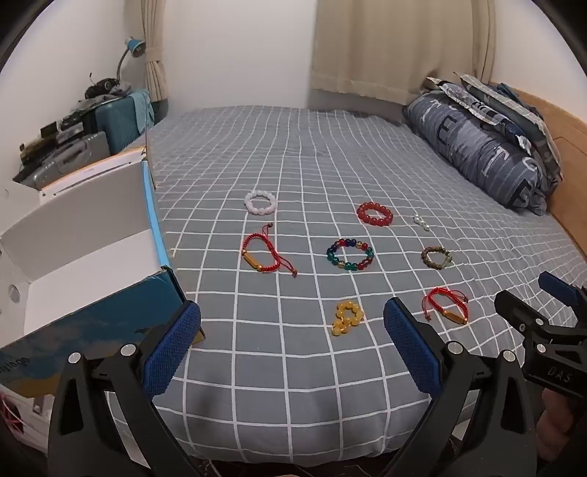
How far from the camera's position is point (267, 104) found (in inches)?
42.76

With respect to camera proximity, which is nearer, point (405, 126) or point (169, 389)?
point (169, 389)

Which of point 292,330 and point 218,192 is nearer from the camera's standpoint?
point 292,330

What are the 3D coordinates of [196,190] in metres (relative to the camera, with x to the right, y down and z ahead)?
(-0.206, -0.108, 0.447)

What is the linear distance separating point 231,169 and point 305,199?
24.0cm

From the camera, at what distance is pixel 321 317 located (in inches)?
9.59

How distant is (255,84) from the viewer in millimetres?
1005

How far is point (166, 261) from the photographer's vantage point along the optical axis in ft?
0.45

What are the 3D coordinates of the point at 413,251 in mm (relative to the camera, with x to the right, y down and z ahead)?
(198, 17, 332)

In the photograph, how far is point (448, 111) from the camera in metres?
0.75

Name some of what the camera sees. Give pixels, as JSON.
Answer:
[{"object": "open white-lined box", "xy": [84, 235]}, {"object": "yellow bead bracelet", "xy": [346, 317]}]

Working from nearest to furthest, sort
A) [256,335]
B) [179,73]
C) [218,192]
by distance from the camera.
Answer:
[256,335]
[218,192]
[179,73]

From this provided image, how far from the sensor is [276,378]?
0.611 feet

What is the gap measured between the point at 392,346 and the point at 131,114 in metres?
1.28

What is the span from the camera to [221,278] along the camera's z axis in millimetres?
271

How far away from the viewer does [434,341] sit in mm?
69

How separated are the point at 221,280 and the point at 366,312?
0.18m

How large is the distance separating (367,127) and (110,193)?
1106 mm
